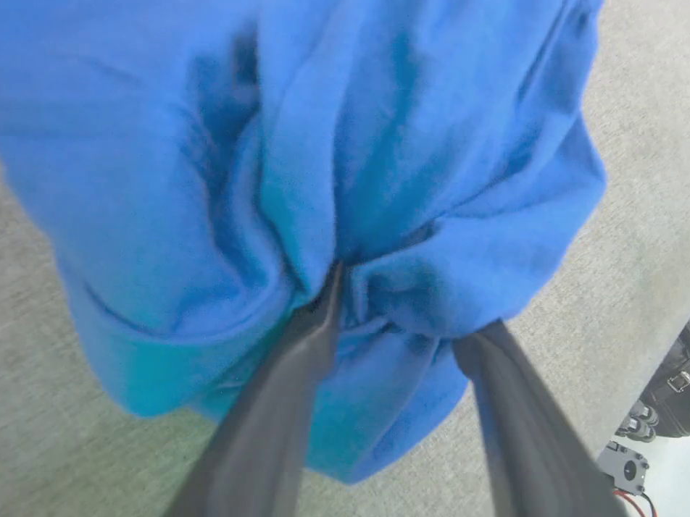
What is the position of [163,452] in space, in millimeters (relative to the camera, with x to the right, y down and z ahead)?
(-54, 59, 112)

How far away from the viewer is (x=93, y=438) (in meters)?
0.107

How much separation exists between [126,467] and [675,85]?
39.1 centimetres

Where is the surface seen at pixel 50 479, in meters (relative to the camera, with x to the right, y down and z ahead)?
(-0.082, 0.061, 0.103)

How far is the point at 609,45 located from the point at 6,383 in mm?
335

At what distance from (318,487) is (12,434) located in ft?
0.296

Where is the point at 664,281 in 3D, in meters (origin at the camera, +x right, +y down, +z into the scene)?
(0.208, 0.015, 0.208)

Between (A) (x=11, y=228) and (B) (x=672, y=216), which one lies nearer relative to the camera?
(A) (x=11, y=228)

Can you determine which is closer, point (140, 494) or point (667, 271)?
point (140, 494)

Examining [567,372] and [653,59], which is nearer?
[567,372]

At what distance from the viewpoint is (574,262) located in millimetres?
179

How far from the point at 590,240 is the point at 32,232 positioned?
0.238 metres

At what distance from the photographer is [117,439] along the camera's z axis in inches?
4.28

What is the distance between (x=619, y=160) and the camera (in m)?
0.199

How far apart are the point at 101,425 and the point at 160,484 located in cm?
2.5

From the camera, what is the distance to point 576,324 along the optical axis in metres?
0.176

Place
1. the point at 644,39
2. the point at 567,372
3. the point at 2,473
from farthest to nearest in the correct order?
the point at 644,39 → the point at 567,372 → the point at 2,473

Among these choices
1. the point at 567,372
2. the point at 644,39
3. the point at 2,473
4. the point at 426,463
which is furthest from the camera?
the point at 644,39

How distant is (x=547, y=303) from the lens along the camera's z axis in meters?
0.170

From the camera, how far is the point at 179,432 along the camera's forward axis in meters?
0.114

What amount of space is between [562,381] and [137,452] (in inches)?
7.06

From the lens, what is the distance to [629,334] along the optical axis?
19.2cm

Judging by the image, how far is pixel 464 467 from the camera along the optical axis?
14.4 cm
